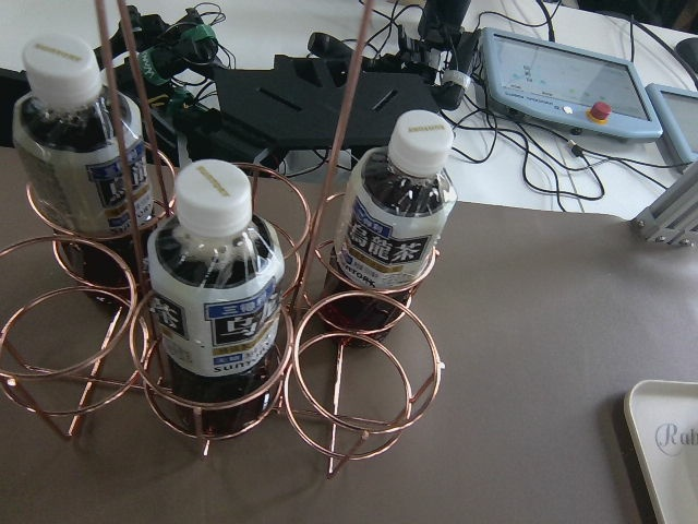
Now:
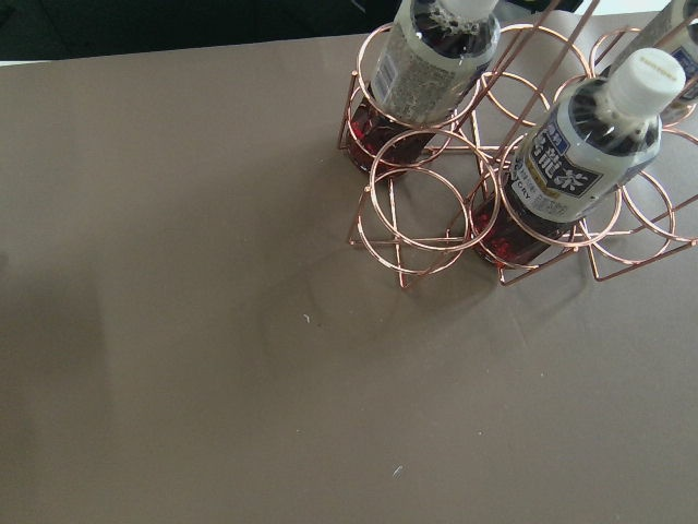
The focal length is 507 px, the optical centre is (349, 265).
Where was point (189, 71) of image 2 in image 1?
out of view
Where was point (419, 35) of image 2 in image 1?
[23, 121]
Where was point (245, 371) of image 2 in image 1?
out of view
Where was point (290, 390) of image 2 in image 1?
out of view
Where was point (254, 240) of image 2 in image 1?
out of view
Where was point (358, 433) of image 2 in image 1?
out of view
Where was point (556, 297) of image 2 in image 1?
[271, 490]
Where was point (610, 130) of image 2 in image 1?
[181, 246]
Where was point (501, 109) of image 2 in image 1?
hidden
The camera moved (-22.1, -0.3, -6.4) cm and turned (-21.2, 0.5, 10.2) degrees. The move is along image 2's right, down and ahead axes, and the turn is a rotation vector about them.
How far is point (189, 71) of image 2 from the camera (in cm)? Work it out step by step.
Same point in image 1: out of view, so can't triangulate
Depth by eye: about 45.2 cm
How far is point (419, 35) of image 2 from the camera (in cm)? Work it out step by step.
Same point in image 1: (23, 121)
Lens distortion: small
Corrected for the turn = (23, 121) rotated by (21.2, -0.5, -10.2) degrees = (-84, -39)
Disparity in x = -84 - 419 = -503 px
Pixels from centre = -84 - 349 = -433 px
Depth = (focal length * move right - pixels from centre * move ahead) / disparity = (507 * (-22.1) - (-433) * (-6.4)) / (-503) = (-11204.7 - 2771.2) / (-503) = -13975.9 / (-503) = 27.8 cm
